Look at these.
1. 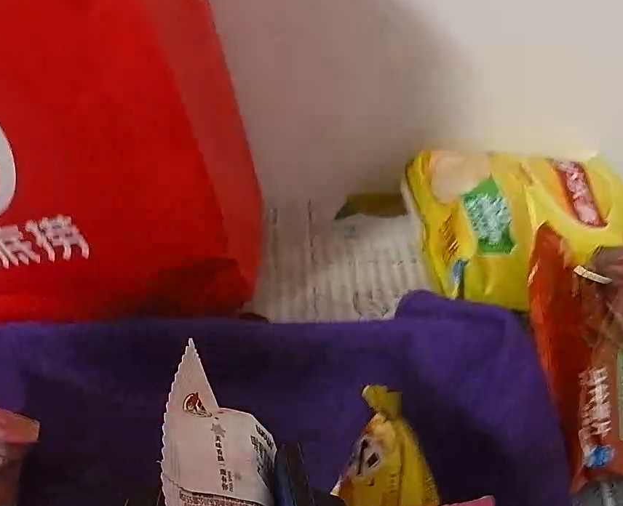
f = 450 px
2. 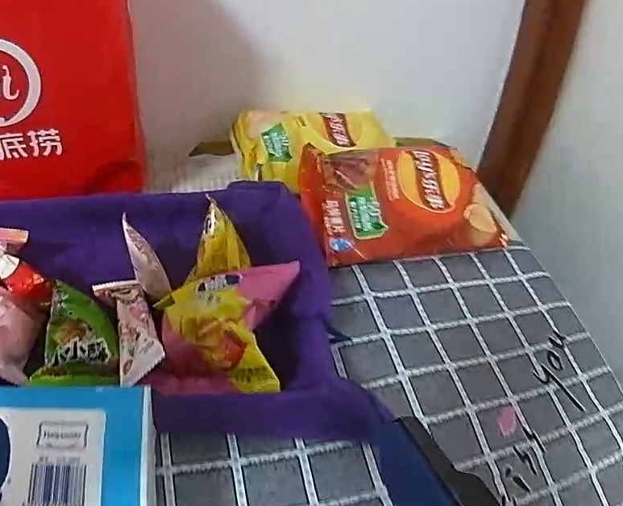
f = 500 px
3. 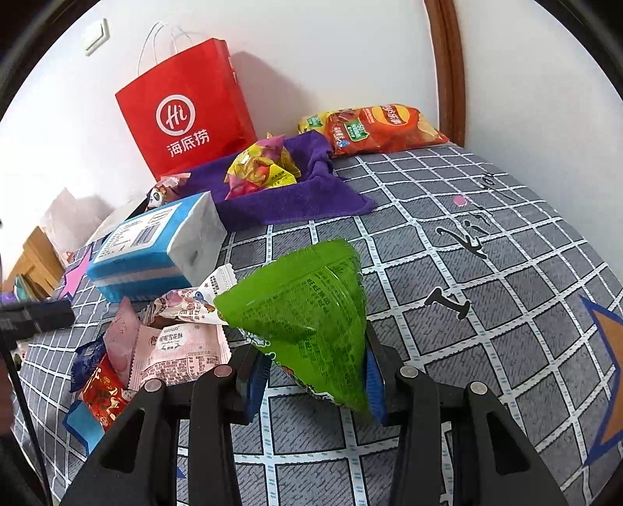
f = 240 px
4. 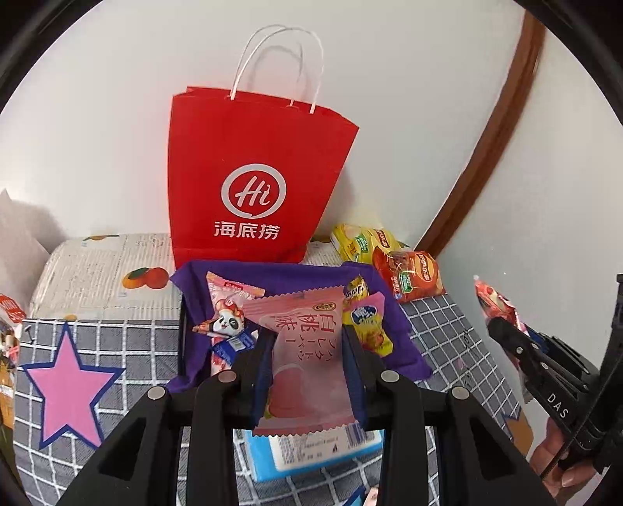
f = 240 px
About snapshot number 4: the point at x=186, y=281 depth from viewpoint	299 millimeters
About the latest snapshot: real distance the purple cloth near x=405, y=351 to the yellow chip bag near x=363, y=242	235 millimeters
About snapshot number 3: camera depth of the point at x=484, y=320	116 millimeters
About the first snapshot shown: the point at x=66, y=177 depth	161 millimeters
